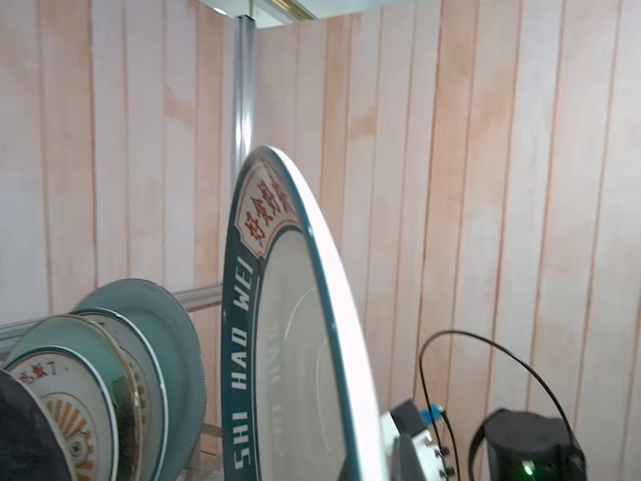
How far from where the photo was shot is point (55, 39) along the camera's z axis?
0.645m

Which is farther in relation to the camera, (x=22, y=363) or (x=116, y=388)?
(x=22, y=363)

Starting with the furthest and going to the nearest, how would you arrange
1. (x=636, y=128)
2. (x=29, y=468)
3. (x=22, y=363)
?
(x=636, y=128), (x=22, y=363), (x=29, y=468)

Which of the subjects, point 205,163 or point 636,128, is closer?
point 636,128

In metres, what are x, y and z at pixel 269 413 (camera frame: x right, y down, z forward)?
(-0.025, 0.084, 0.198)

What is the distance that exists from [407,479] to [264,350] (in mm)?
133

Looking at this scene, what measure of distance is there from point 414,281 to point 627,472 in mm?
443

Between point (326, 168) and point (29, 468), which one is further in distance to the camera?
point (326, 168)

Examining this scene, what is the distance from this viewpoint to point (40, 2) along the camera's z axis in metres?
0.626

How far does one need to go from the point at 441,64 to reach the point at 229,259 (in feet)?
2.000

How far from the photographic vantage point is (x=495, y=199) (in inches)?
24.03

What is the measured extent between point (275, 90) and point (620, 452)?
0.919m

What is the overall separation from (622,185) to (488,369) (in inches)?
14.06

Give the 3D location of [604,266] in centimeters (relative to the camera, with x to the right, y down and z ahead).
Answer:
(44.5, 3.8, 51.6)

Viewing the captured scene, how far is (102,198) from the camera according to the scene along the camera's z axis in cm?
71.5

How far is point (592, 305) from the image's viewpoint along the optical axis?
1.731ft

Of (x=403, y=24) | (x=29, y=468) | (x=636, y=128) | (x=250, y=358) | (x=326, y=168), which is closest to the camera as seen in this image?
(x=250, y=358)

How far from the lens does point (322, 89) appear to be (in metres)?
0.805

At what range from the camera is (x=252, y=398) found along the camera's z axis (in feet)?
0.677

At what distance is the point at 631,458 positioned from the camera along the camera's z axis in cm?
50.0

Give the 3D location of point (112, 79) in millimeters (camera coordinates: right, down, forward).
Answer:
(-347, -258, 709)

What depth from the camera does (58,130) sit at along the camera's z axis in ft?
2.162

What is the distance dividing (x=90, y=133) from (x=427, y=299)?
0.642 meters
